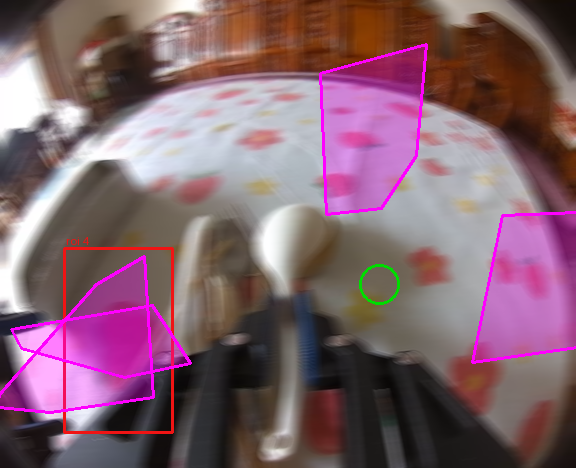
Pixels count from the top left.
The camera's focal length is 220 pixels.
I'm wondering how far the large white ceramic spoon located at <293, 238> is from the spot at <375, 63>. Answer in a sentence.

A straight line from the spot at <375, 63> to the large white ceramic spoon located at <293, 238> would be 111.0 centimeters long.

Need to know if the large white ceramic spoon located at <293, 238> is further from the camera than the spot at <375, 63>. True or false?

false

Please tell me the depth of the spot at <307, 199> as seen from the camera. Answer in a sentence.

In this image, the depth of the spot at <307, 199> is roughly 19.2 centimeters.

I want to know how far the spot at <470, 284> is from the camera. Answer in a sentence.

The spot at <470, 284> has a depth from the camera of 12.9 centimeters.

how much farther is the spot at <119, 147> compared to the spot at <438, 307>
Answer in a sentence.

The depth of the spot at <119, 147> exceeds that of the spot at <438, 307> by 22.6 centimeters.

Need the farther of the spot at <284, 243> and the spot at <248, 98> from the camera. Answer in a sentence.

Measured from the camera, the farther of the spot at <284, 243> and the spot at <248, 98> is the spot at <248, 98>.

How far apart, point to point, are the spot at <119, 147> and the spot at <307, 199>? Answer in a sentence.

The direct distance between the spot at <119, 147> and the spot at <307, 199> works out to 45.3 centimeters.

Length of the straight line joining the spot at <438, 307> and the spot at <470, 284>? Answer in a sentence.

The direct distance between the spot at <438, 307> and the spot at <470, 284> works out to 4.2 centimeters.

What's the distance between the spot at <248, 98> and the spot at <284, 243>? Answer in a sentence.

A string stretched from the spot at <248, 98> to the spot at <284, 243> would measure 38.9 centimeters.

